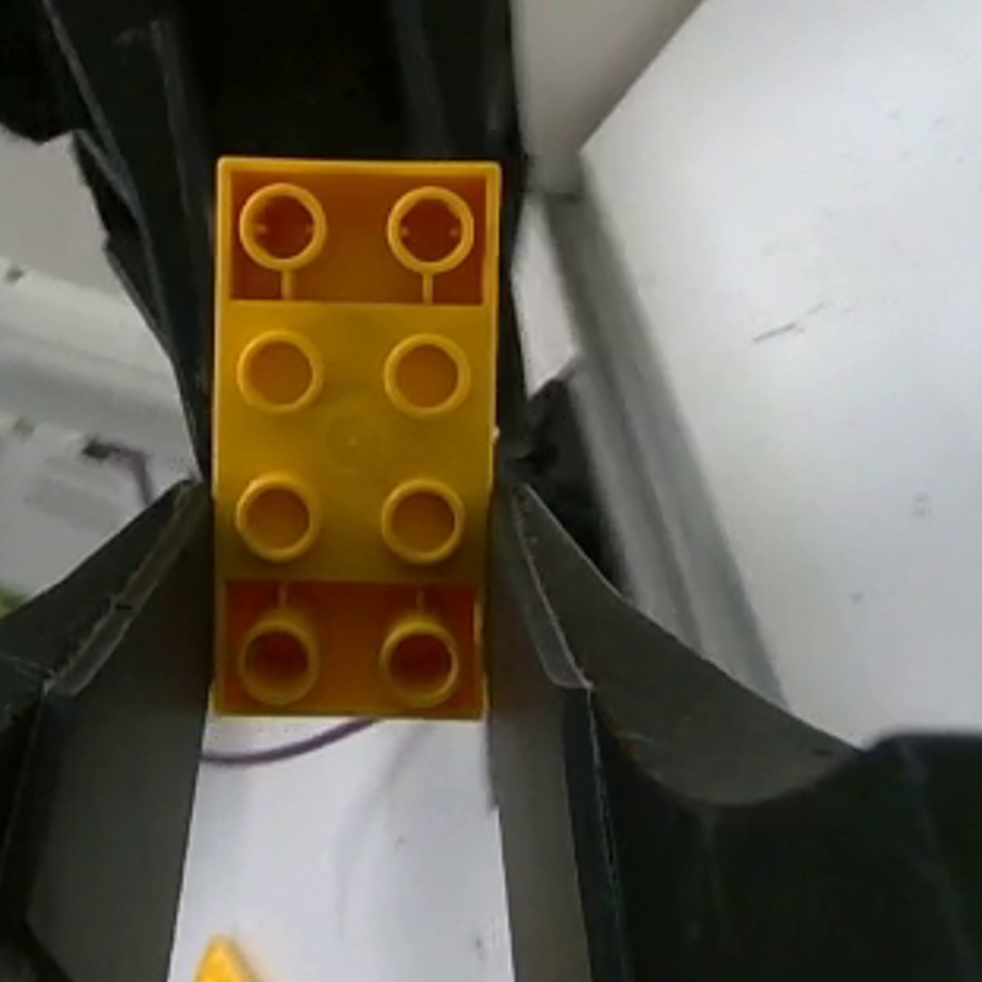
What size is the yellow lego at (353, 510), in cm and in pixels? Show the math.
True span ≈ 6.1 cm
Endpoints: (350, 716), (359, 167)
Span in pixels = sqrt((359 - 350)^2 + (716 - 167)^2) = 549 px
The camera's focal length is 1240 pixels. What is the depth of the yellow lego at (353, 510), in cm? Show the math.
Distance from the camera = focal length * true span / span in pixels = 1240 * 6.1 / 549 = 13.8 cm
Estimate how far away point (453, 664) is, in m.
0.14
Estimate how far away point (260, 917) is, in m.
0.73
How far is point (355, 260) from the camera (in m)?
0.14
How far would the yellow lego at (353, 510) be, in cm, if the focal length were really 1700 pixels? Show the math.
Distance from the camera = focal length * true span / span in pixels = 1700 * 6.1 / 549 = 18.9 cm
